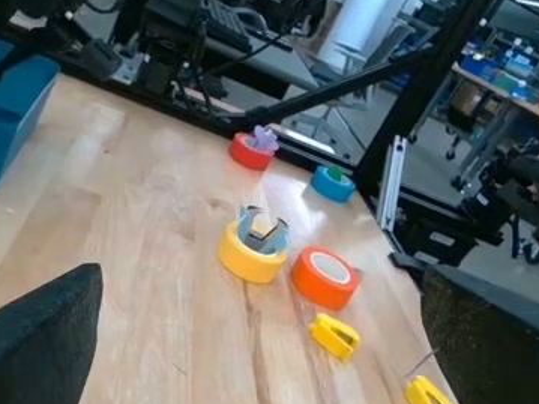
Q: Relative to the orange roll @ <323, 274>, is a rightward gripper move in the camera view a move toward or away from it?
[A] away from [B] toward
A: [B]
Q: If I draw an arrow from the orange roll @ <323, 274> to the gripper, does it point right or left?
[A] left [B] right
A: [A]
